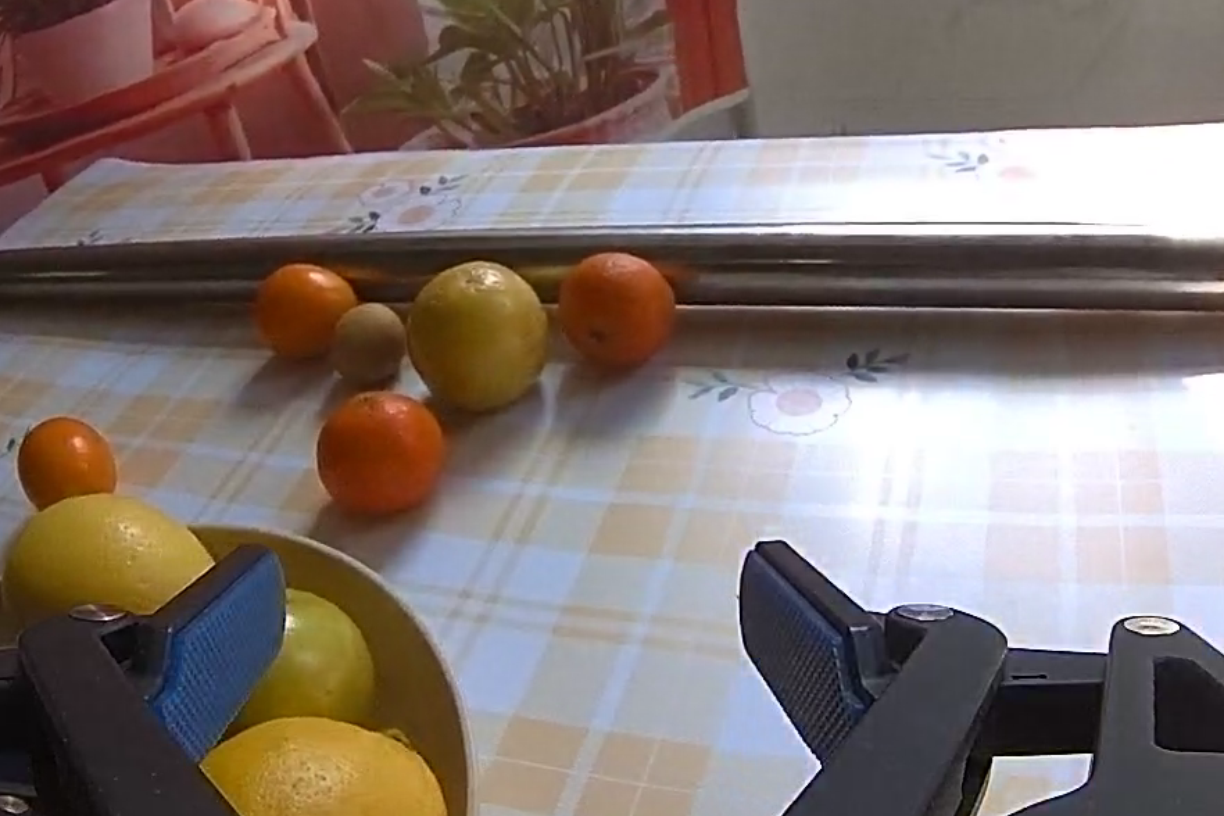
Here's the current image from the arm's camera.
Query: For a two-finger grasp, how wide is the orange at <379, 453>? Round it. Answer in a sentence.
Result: From the image, the width of the orange at <379, 453> is estimated at 4 cm.
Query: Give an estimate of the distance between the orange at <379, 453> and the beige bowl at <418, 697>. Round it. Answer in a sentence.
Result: distance from the orange at <379, 453> to the beige bowl at <418, 697> is roughly 9 cm
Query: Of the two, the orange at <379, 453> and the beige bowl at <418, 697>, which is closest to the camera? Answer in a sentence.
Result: The orange at <379, 453> and the beige bowl at <418, 697> differ in depth, and the closer of them is the beige bowl.
